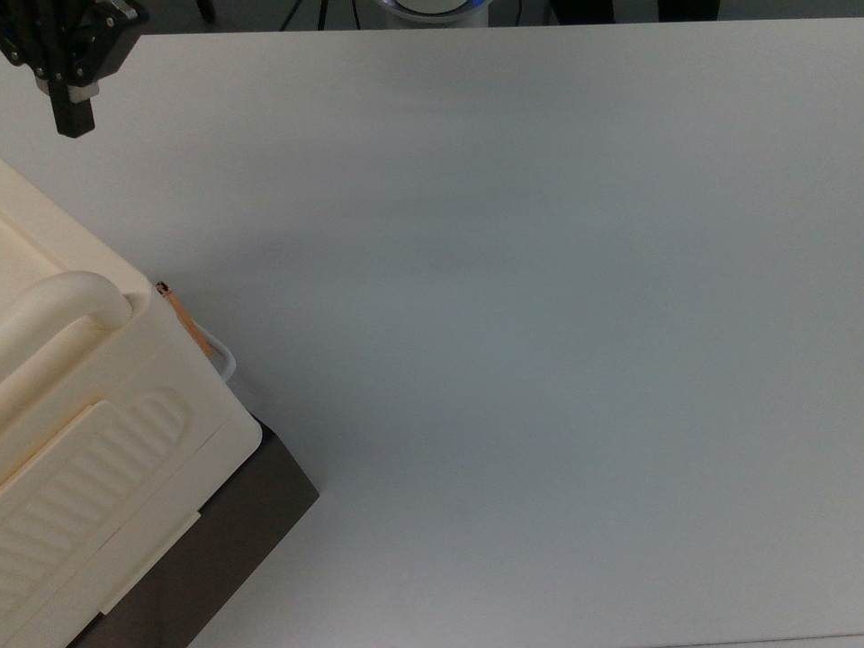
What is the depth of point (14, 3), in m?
0.489
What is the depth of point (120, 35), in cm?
48.3
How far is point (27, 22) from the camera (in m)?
0.495
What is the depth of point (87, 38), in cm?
51.6
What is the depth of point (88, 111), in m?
0.539
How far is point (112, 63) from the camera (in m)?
0.521
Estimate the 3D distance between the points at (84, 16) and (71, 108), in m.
0.068
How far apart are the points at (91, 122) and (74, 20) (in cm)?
7.5
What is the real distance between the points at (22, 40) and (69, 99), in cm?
4.3
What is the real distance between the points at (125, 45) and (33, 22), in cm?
5.6
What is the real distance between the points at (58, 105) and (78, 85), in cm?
2.4
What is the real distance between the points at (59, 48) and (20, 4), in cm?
3.1
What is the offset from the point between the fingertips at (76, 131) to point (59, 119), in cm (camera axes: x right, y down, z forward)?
-0.3, -0.5, -1.5
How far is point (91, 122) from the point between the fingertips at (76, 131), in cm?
1.6
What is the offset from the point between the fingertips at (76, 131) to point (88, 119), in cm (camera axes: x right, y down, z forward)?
1.3, -0.6, -0.9
